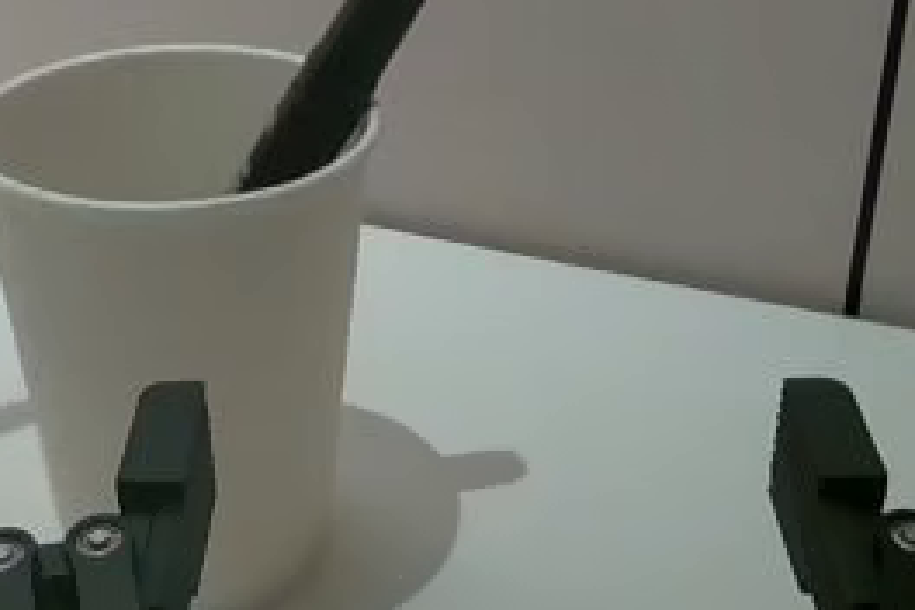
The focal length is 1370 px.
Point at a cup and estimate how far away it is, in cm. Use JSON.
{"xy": [143, 272], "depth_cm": 25.5}
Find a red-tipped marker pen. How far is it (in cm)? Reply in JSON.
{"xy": [320, 112], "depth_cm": 29.1}
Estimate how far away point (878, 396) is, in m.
0.395
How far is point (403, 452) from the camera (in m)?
0.369
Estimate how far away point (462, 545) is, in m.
0.334
